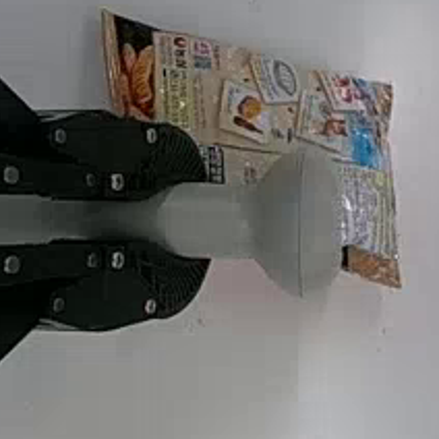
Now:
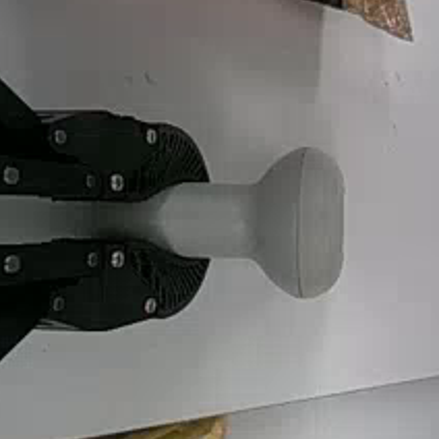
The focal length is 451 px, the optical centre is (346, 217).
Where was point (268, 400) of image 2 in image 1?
out of view
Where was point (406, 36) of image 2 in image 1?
[396, 286]
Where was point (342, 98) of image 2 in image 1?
[344, 316]
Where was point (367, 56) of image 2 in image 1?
hidden
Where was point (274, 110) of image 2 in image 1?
[289, 334]
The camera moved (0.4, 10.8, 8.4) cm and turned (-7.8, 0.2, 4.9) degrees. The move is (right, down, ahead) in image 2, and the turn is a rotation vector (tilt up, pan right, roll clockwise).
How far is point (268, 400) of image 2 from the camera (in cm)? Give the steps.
Match in image 1: out of view, so can't triangulate
Depth by eye ≈ 26.0 cm
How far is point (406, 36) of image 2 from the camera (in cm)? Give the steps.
Match in image 1: (396, 286)
Lens distortion: small
Corrected for the turn = (396, 286) rotated by (7.8, -0.2, -4.9) degrees = (397, 220)
Shift in y = 220 − 36 = 184 px
Pixels from centre = 220 − 217 = 3 px
Depth = (focal length × move down − pixels from centre × move ahead) ÷ shift = (451 × 10.8 − 3 × 8.4) ÷ 184 = (4870.8 − 25.2) ÷ 184 = 4845.6 ÷ 184 = 26.3 cm
